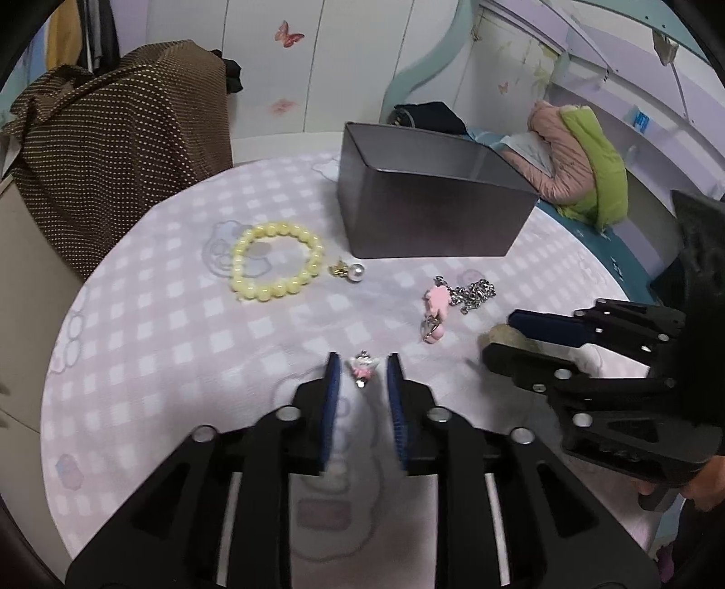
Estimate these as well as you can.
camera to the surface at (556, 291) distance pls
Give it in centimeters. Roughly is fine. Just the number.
21
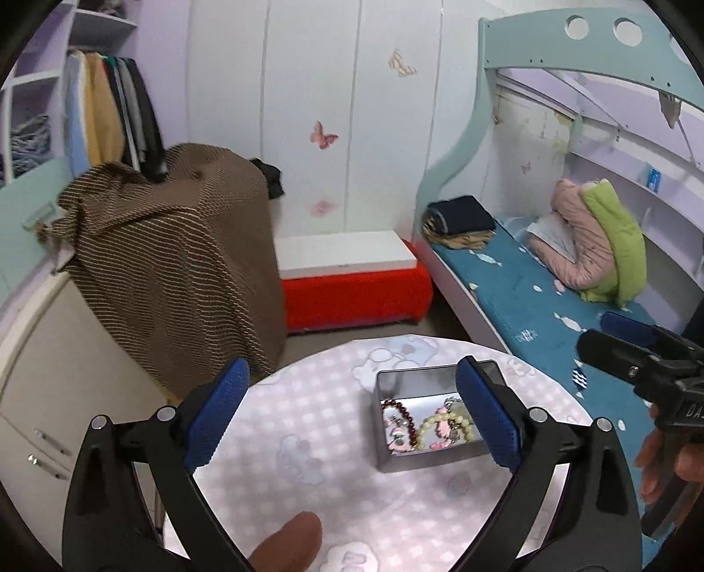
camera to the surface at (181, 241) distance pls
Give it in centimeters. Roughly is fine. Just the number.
45
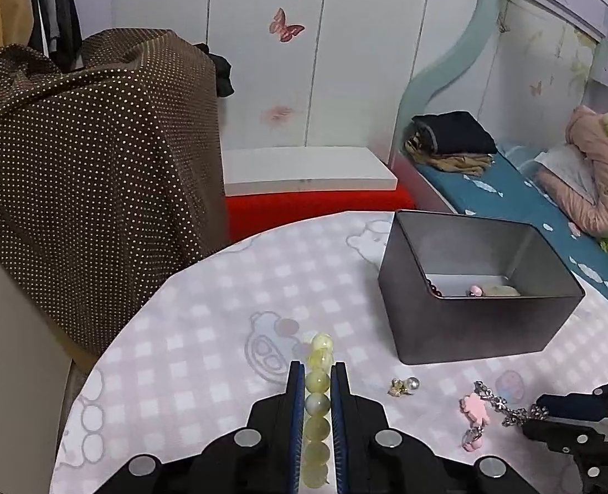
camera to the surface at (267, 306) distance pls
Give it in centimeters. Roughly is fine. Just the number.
25
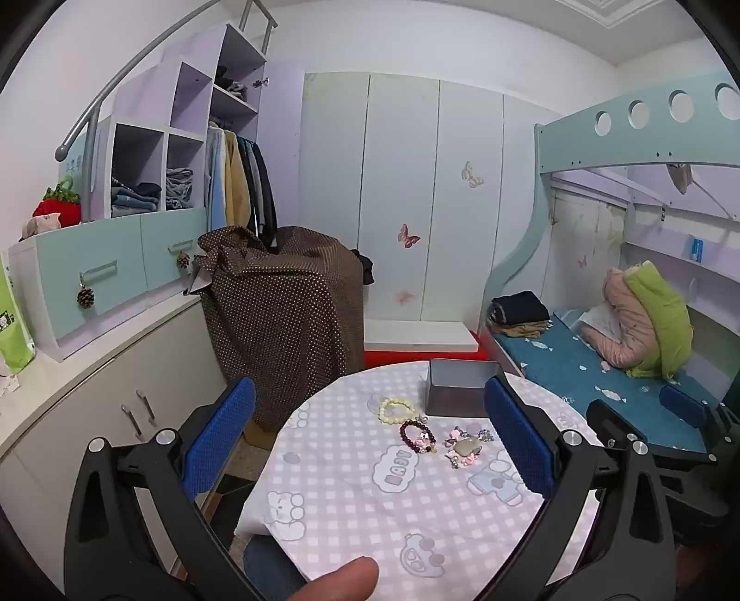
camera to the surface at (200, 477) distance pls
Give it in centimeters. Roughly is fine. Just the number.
6
